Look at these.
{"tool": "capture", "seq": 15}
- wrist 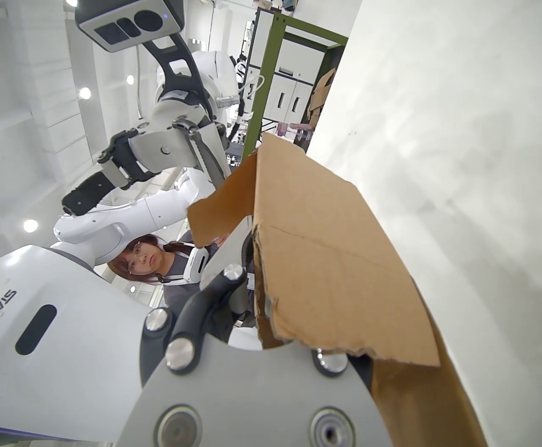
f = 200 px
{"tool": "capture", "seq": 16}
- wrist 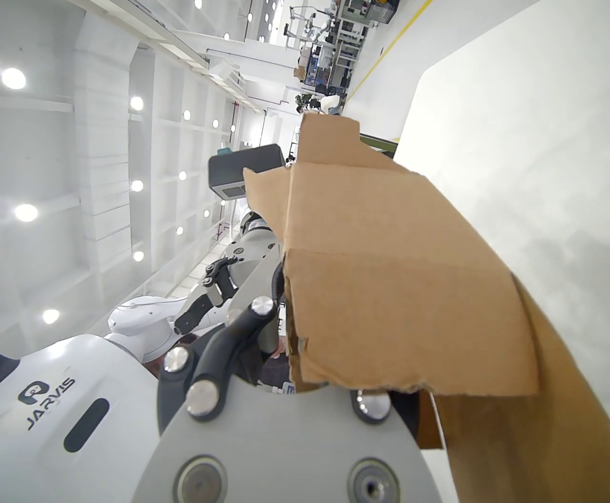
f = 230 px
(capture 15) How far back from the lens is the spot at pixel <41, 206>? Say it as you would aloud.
one hundred thirty-three inches
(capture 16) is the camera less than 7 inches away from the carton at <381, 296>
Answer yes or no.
yes
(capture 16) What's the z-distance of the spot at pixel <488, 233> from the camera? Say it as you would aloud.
ten inches
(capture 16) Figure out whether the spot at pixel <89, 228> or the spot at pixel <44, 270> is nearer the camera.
the spot at pixel <44, 270>
